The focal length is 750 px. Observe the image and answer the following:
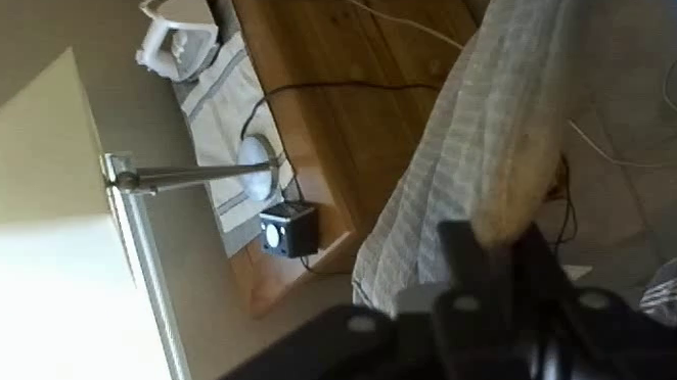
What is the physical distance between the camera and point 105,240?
1.121m

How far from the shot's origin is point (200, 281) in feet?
5.291

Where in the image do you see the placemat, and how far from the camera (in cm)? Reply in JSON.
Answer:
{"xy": [514, 52], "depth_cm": 16.1}

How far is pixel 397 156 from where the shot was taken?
143.7 centimetres

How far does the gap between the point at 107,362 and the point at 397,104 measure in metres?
0.767

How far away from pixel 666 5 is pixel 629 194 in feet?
1.277

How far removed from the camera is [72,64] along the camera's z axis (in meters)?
1.150

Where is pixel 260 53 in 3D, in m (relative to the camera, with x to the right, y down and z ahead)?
(-0.145, -0.253, 1.389)

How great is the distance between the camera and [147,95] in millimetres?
1721

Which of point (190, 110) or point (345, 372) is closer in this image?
point (345, 372)

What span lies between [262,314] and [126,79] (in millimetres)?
621

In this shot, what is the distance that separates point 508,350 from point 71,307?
1.315 metres

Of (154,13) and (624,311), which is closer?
(624,311)

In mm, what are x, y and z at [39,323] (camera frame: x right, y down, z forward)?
(-573, 256, 1455)

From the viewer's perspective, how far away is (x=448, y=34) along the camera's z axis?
1.671 m

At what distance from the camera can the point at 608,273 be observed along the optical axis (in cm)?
163.5

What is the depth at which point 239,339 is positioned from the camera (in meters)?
1.594

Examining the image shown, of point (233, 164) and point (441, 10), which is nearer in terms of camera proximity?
point (233, 164)
